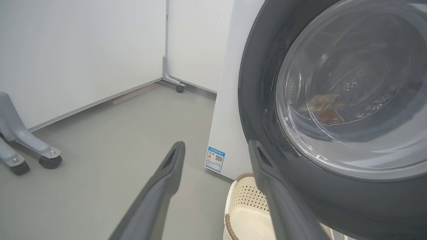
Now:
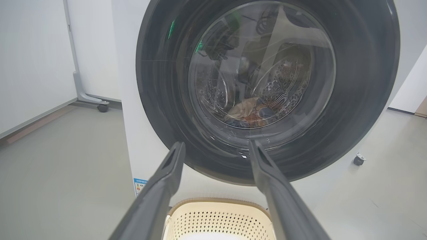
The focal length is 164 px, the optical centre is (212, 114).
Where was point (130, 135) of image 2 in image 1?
[218, 107]
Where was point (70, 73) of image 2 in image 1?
[160, 56]
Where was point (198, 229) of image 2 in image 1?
[252, 203]
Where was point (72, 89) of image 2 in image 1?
[160, 69]
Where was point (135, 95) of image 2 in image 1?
[233, 74]
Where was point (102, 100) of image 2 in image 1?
[180, 82]
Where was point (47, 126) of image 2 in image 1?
[140, 96]
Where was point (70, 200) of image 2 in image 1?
[155, 152]
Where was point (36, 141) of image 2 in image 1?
[133, 105]
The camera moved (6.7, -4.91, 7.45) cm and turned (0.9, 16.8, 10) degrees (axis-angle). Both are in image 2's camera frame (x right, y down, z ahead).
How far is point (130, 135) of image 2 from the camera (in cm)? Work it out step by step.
In image 1: (218, 107)
Lens distortion: small
Corrected for the turn = (218, 107) rotated by (-0.9, -16.8, -10) degrees = (168, 113)
Disparity in x = 168 - 130 = 38 px
Pixels from centre = 168 - 212 = -44 px
Depth = (focal length * move right - pixels from centre * move ahead) / disparity = (164 * 6.7 - (-44) * 7.45) / 38 = (1098.8 - (-327.8)) / 38 = 1426.6 / 38 = 37.5 cm
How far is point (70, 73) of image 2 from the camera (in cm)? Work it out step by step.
In image 1: (160, 56)
Lens distortion: too large to triangulate
Depth: about 81.0 cm
